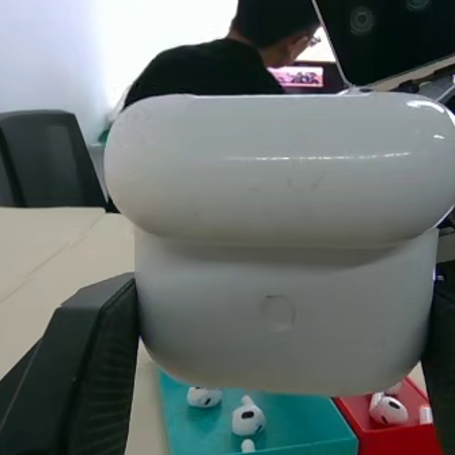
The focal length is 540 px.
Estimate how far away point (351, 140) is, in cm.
7.6
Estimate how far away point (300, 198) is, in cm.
7.6
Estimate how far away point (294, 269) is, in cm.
8.5
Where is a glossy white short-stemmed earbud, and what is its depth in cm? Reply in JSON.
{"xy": [247, 419], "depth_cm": 31.3}
